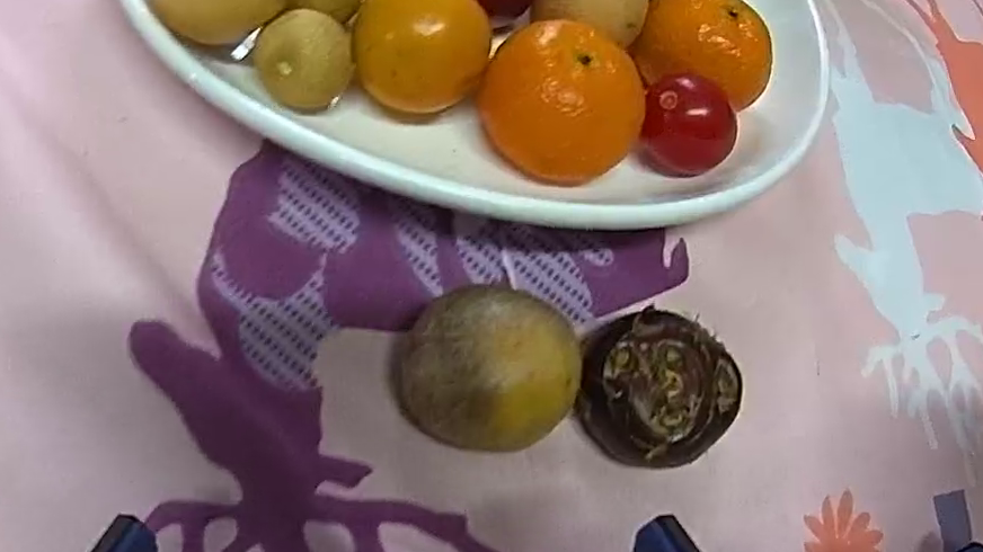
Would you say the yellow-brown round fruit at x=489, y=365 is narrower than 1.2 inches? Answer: No
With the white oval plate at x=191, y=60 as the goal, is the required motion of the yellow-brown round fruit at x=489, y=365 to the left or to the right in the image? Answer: Left
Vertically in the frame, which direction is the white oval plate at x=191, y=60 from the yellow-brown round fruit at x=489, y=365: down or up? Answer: Up
